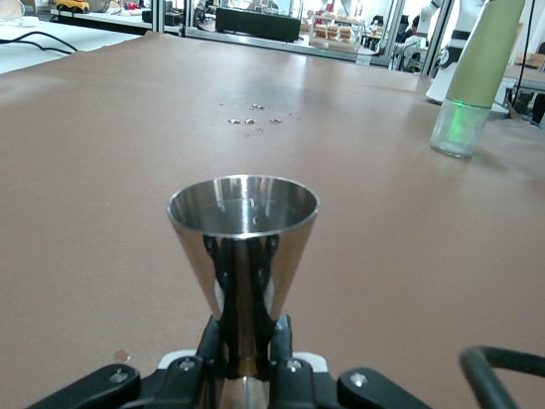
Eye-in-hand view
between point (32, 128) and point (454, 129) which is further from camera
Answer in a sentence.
Point (454, 129) is the more distant one.

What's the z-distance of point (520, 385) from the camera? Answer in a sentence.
Point (520, 385) sits about 225 millimetres away.

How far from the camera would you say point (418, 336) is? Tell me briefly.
About 250 millimetres from the camera.

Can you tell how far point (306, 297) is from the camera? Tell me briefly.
Roughly 268 millimetres from the viewpoint.

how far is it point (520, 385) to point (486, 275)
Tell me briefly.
Just about 117 millimetres.

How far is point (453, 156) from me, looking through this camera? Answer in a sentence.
It's roughly 629 millimetres from the lens.

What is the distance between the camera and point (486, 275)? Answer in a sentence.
That's 326 millimetres.

